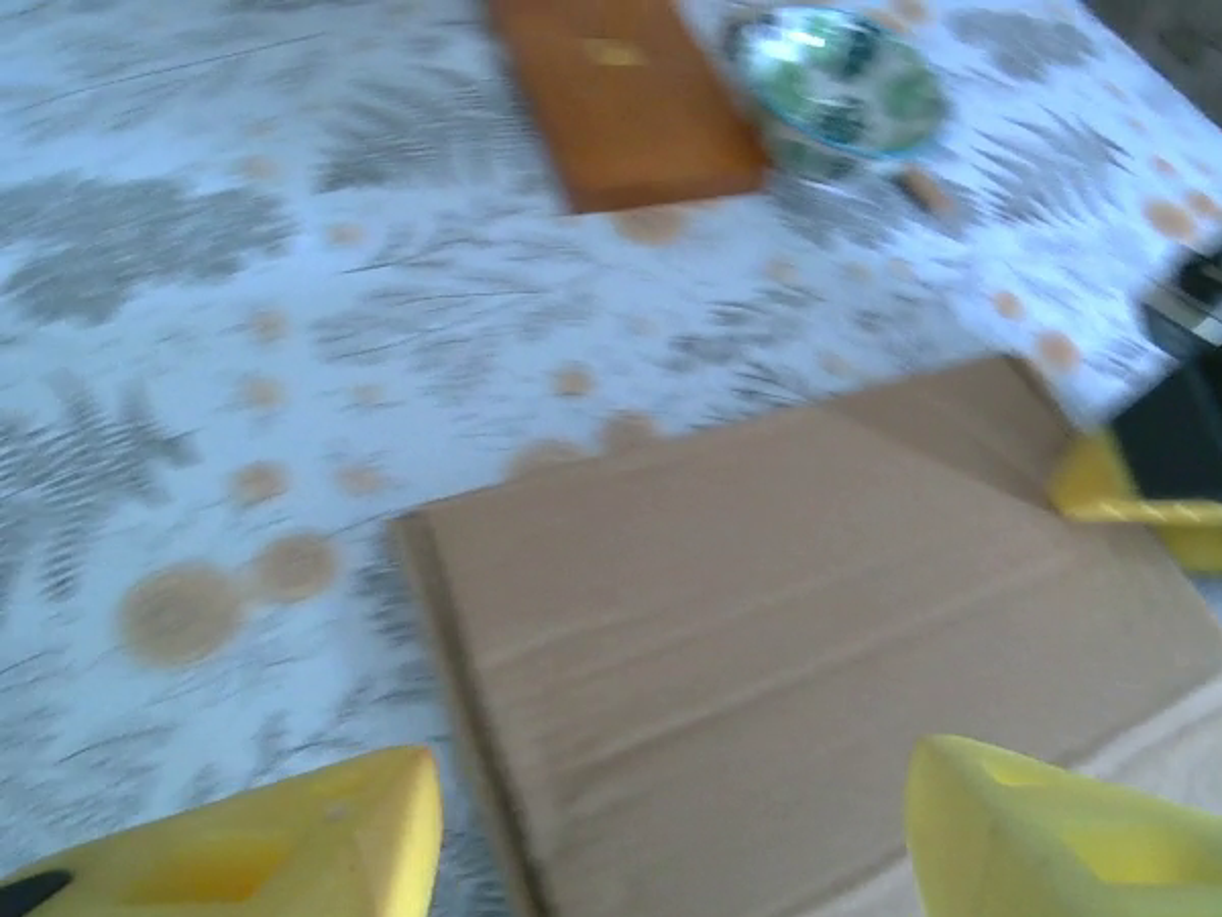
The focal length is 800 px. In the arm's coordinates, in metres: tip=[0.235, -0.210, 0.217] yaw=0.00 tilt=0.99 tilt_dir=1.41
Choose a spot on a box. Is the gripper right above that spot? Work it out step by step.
Box: pixel (707, 632)
Going straight down, the gripper lands at: (546, 879)
Offset right in the picture ≈ 0.052 m
Offset up in the picture ≈ 0.080 m
Picture right, in the arm's axes = (cos(yaw), sin(yaw)) = (cos(0.00), sin(0.00)) = (1.000, 0.000)
Picture up, in the arm's axes = (-sin(yaw), cos(yaw)) = (0.000, 1.000)
Move = offset right * picture right + offset up * picture up = 0.052 * (1.000, 0.000) + 0.080 * (0.000, 1.000) = (0.052, 0.080) m
Target = tip + move = (0.235, -0.210) + (0.052, 0.080) = (0.287, -0.130) m
Distance to move = sqrt(0.052^2 + 0.080^2) = 0.095 m
Lined up (within 0.02 m)? 0.095 >= 0.02, so no
